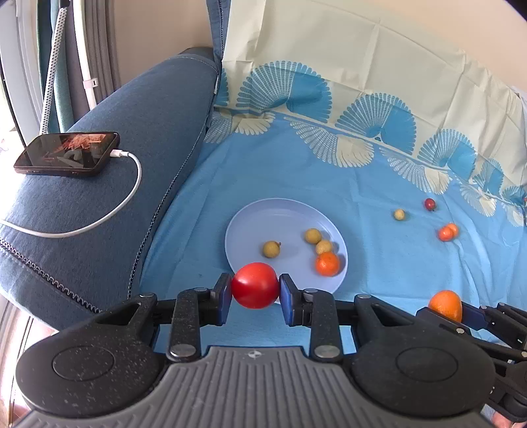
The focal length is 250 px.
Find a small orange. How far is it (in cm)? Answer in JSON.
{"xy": [445, 302], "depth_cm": 14.8}
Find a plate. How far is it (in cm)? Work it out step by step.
Location: (280, 220)
Endpoints: (227, 226), (347, 257)
Size in pixels = √((347 - 227)² + (257 - 226)²) = 124 px
Actual size ≈ 19.4 cm
Distance from the camera = focal length × actual size / size in pixels = 250 × 19.4 / 124 = 39.1 cm
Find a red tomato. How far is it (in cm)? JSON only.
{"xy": [255, 285], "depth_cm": 13.7}
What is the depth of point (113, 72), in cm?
70.1
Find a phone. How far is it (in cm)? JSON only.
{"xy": [70, 153], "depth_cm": 22.2}
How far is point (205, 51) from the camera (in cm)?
59.9
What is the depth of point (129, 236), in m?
0.28
